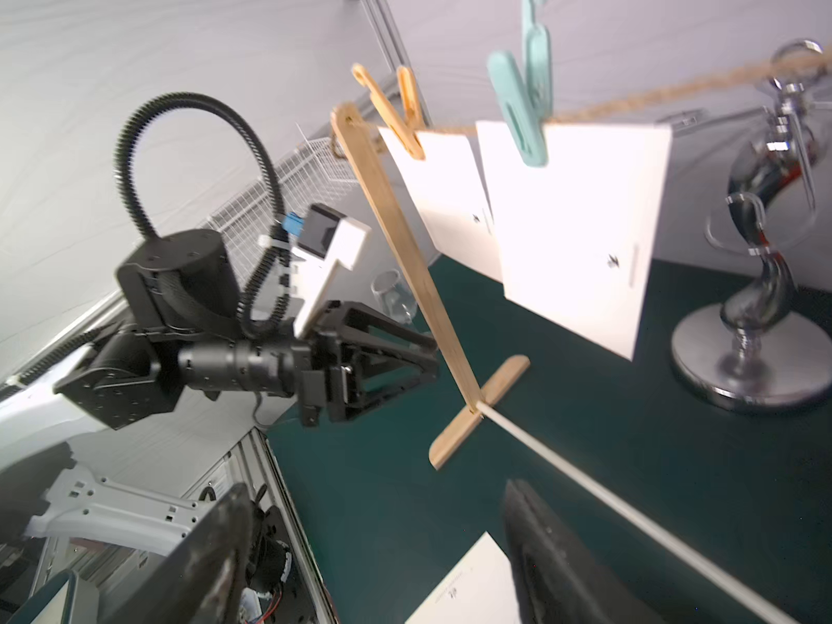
> What forward distance along the gripper's pointing direction separates the fingertips from the teal clothespin at pixel column 522, row 94?
a: 3.4in b: 4.9in
b
> Under 4.1in from my fingertips to the tan clothespin at pixel column 404, row 128?
a: No b: Yes
a
> I need to line up with the teal clothespin at pixel column 522, row 94. How far sideways?
a: left: 2.7in b: right: 2.7in
b
> image from the wrist: is it up or down to get on the teal clothespin at pixel column 522, row 94
a: up b: down
a
